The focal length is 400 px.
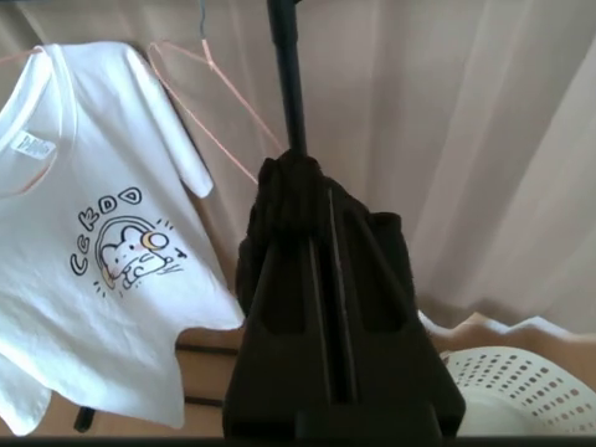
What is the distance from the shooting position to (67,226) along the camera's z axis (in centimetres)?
57.1

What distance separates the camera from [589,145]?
26.52 inches

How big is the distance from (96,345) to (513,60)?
0.768 m

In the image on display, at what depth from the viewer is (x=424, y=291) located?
3.963 ft

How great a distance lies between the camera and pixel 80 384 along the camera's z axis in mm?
622

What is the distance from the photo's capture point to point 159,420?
853mm

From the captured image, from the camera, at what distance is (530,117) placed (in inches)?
25.00

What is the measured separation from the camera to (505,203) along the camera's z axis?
0.787m

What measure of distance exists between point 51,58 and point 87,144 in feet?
0.375

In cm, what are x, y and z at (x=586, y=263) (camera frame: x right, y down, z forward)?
(68.1, 9.5, 96.7)

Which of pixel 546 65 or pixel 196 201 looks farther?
pixel 196 201

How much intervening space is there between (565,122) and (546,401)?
30.12 inches

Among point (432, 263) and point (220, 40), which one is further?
point (432, 263)

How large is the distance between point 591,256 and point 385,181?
1.746ft

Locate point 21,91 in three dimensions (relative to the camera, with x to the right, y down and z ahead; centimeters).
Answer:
(-32.3, -15.5, 46.3)

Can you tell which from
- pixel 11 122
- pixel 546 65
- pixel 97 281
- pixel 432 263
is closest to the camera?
pixel 11 122

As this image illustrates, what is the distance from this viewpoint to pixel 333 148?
0.749m

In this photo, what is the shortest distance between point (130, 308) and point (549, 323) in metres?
1.226

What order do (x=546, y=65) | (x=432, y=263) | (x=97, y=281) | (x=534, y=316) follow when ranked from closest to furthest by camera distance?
1. (x=546, y=65)
2. (x=97, y=281)
3. (x=432, y=263)
4. (x=534, y=316)

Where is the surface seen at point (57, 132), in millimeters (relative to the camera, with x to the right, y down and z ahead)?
(-306, -117, 507)

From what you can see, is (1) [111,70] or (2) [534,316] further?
(2) [534,316]

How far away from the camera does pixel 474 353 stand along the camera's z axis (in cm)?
98.5

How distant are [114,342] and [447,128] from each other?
670mm
